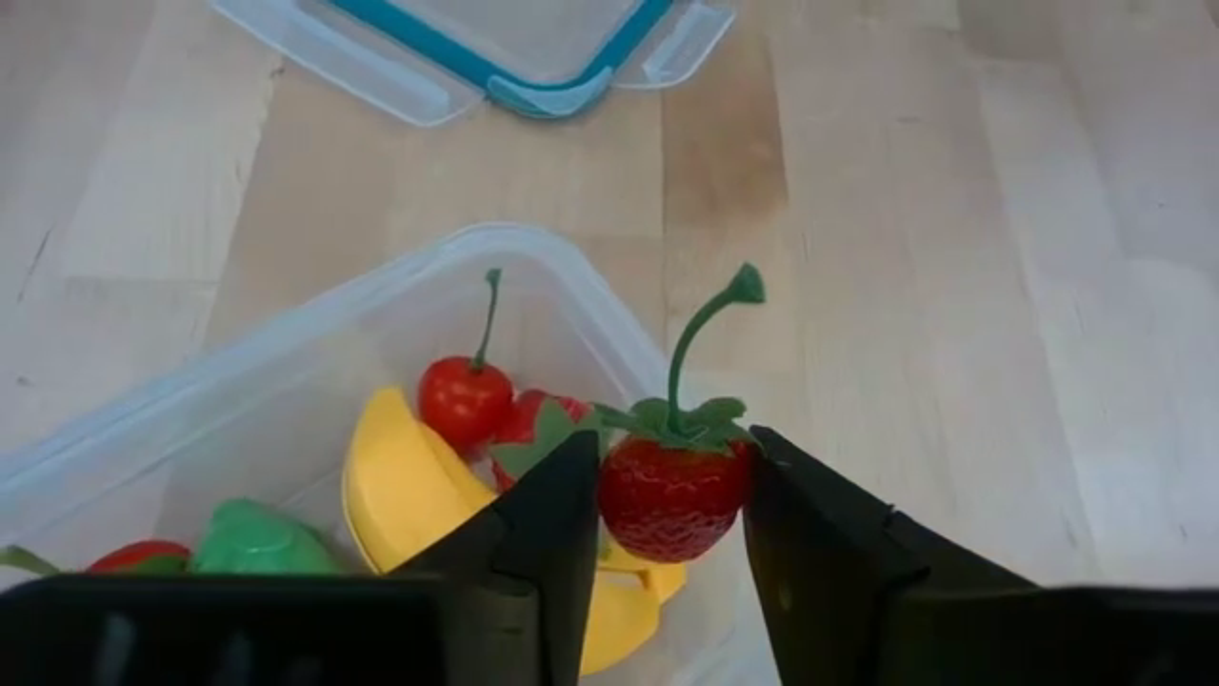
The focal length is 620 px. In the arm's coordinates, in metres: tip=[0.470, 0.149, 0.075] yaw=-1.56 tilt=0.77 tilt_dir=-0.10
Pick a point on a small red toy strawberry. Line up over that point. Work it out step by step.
Small red toy strawberry: at (671, 490)
Going straight down, the gripper lands at: (672, 456)
Gap right in the picture: about -0.003 m
Gap up in the picture: about -0.009 m
Picture right, in the arm's axes = (cos(yaw), sin(yaw)) = (cos(-1.56), sin(-1.56)) = (0.011, -1.000)
Picture up, in the arm's axes = (-sin(yaw), cos(yaw)) = (1.000, 0.011)
Move = gap right * picture right + gap up * picture up = -0.003 * (0.011, -1.000) + (-0.009) * (1.000, 0.011) = (-0.009, 0.003) m
Target = tip + move = (0.470, 0.149) + (-0.009, 0.003) = (0.461, 0.152) m
Length of the move = sqrt((-0.009)^2 + 0.003^2) = 0.009 m
Already lined up (within 0.02 m)? 0.009 < 0.02, so yes
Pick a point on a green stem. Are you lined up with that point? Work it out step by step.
Green stem: at (484, 338)
Going straight down, the gripper lands at: (672, 456)
Gap right in the picture: about -0.041 m
Gap up in the picture: about 0.044 m
Picture right, in the arm's axes = (cos(yaw), sin(yaw)) = (cos(-1.56), sin(-1.56)) = (0.011, -1.000)
Picture up, in the arm's axes = (-sin(yaw), cos(yaw)) = (1.000, 0.011)
Move = gap right * picture right + gap up * picture up = -0.041 * (0.011, -1.000) + 0.044 * (1.000, 0.011) = (0.044, 0.041) m
Target = tip + move = (0.470, 0.149) + (0.044, 0.041) = (0.514, 0.190) m
Length of the move = sqrt(0.044^2 + 0.041^2) = 0.060 m
Lined up (within 0.02 m)? 0.060 >= 0.02, so no
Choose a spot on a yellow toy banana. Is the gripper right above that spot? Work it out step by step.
Yellow toy banana: at (412, 500)
Going straight down, the gripper lands at: (672, 456)
Gap right in the picture: about -0.053 m
Gap up in the picture: about -0.001 m
Picture right, in the arm's axes = (cos(yaw), sin(yaw)) = (cos(-1.56), sin(-1.56)) = (0.011, -1.000)
Picture up, in the arm's axes = (-sin(yaw), cos(yaw)) = (1.000, 0.011)
Move = gap right * picture right + gap up * picture up = -0.053 * (0.011, -1.000) + (-0.001) * (1.000, 0.011) = (-0.002, 0.053) m
Target = tip + move = (0.470, 0.149) + (-0.002, 0.053) = (0.468, 0.202) m
Length of the move = sqrt((-0.002)^2 + 0.053^2) = 0.053 m
Lined up (within 0.02 m)? 0.053 >= 0.02, so no
